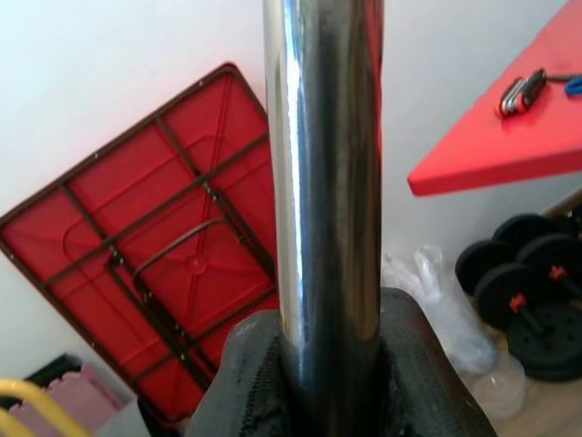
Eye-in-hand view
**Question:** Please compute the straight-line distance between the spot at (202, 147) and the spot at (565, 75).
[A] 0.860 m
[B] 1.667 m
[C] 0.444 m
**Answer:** [A]

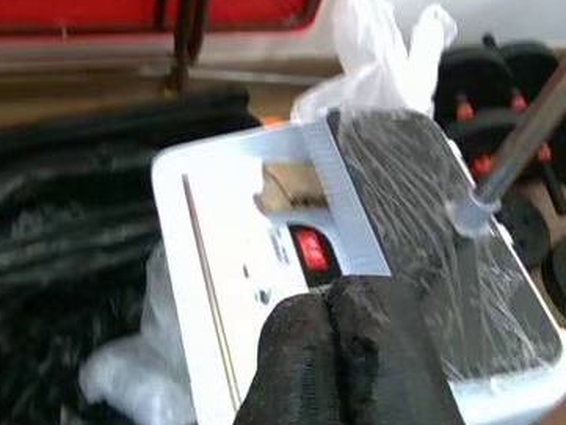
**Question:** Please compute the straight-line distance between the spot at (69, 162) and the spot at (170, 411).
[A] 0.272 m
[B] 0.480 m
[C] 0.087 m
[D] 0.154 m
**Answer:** [A]

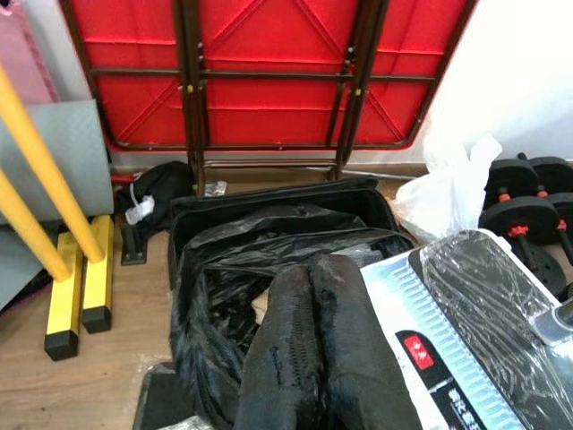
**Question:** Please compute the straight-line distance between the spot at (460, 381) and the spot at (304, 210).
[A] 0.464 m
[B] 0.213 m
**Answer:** [A]

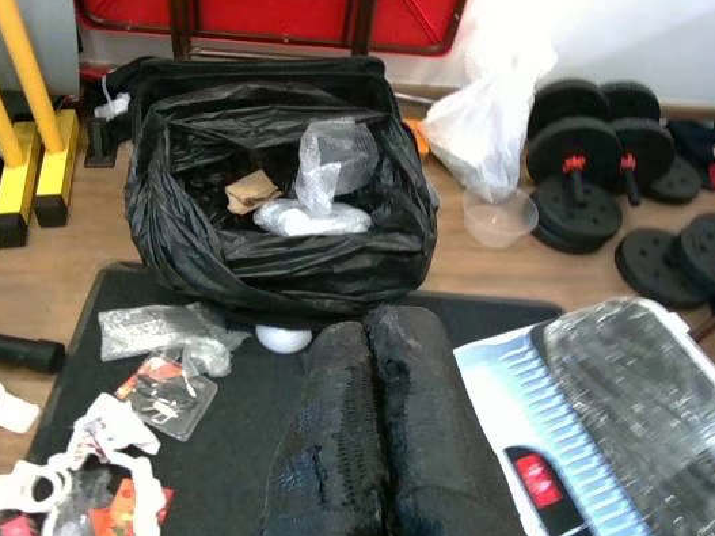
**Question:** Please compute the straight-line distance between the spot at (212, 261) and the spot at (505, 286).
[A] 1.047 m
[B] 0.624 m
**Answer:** [B]

